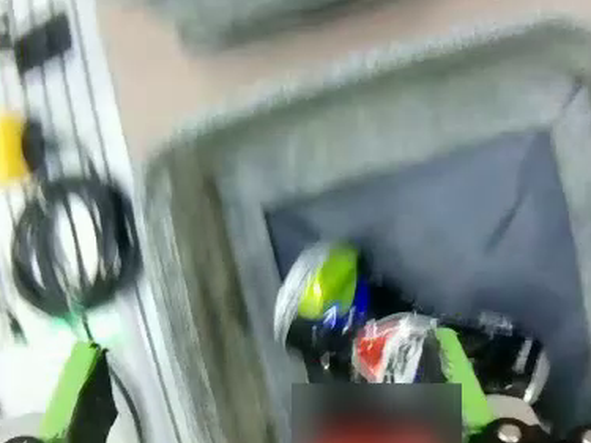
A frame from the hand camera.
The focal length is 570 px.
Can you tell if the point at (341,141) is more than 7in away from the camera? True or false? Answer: True.
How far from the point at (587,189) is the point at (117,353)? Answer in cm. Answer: Taking depth into account, the point at (117,353) and the point at (587,189) are 44.7cm apart.
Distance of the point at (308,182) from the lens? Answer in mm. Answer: Looking through the camera, the point at (308,182) is about 311mm away.
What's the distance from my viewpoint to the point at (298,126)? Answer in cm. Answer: Looking through the camera, the point at (298,126) is about 30.1cm away.
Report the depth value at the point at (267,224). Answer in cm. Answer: Measured from the camera, the point at (267,224) is 32.3cm away.
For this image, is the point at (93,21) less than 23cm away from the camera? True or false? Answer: False.
